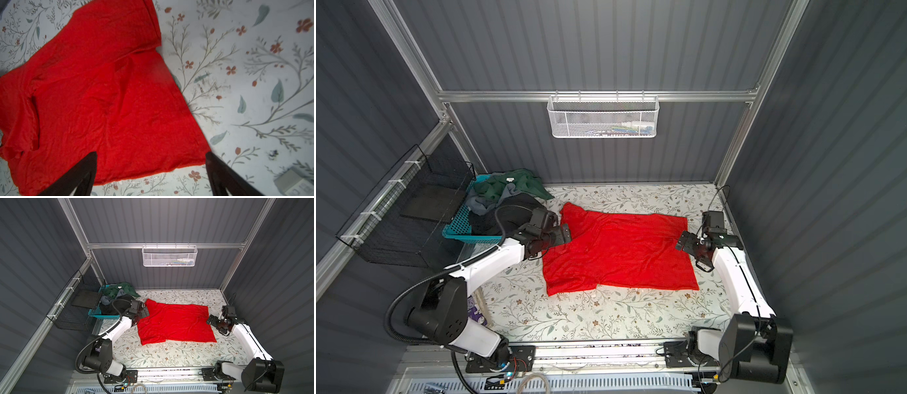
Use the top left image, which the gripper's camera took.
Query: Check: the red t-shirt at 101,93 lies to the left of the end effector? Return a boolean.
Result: True
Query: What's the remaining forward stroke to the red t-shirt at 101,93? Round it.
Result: About 16 centimeters.
